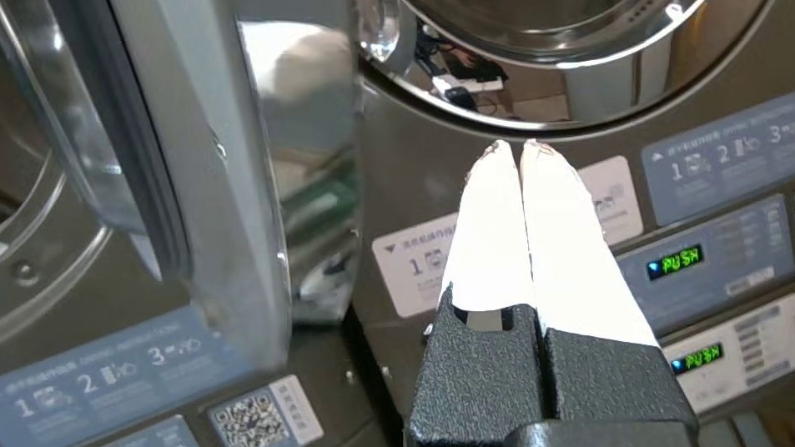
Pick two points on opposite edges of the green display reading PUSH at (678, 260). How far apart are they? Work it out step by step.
True size ≈ 7.3 cm
Endpoints: (647, 272), (702, 252)
Apparent size = √((702 − 647)² + (272 − 252)²) = 59 px
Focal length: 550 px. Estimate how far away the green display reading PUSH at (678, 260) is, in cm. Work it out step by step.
Depth = focal length × true size / apparent size = 550 × 7.3 / 59 = 68.1 cm
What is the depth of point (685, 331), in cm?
67.0
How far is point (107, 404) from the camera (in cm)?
56.0
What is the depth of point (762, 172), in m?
0.647
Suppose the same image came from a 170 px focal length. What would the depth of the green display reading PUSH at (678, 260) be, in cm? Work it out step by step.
Depth = focal length × true size / apparent size = 170 × 7.3 / 59 = 21.0 cm
